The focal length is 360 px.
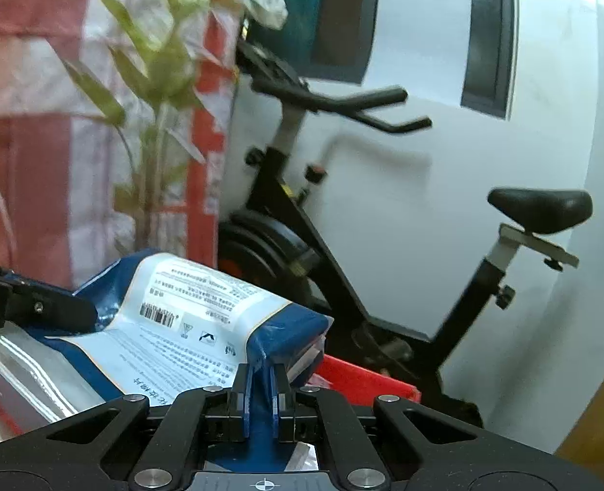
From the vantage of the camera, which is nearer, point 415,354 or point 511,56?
point 415,354

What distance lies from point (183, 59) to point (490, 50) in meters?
0.94

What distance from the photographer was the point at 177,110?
25.66 inches

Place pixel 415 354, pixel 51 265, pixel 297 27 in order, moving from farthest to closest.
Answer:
pixel 297 27
pixel 415 354
pixel 51 265

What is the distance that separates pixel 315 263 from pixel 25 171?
26.13 inches

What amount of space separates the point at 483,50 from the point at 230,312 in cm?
120.5

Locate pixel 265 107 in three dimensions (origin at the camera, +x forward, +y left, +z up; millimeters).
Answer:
(1118, 109, 451)

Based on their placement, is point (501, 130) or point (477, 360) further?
point (477, 360)

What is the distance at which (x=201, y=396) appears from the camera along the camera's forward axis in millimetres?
94

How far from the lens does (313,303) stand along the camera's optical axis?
0.94m

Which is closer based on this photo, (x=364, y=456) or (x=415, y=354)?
(x=364, y=456)

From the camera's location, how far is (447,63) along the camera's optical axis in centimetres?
100.8

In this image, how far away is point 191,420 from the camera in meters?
0.08

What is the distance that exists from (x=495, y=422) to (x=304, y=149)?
1.07m

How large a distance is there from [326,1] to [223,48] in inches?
29.81

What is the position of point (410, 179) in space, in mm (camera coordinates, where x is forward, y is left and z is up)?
(1021, -318, 197)

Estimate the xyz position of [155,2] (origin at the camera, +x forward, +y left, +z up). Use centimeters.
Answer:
(50.9, 24.5, 45.2)

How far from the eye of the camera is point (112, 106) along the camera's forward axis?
520mm

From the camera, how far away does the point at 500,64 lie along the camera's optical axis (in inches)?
36.53

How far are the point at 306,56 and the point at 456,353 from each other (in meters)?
1.19

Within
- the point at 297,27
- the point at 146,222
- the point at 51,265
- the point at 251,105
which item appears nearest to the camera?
the point at 51,265

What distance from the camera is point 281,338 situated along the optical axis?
15.6 centimetres

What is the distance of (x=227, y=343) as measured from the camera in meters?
0.17
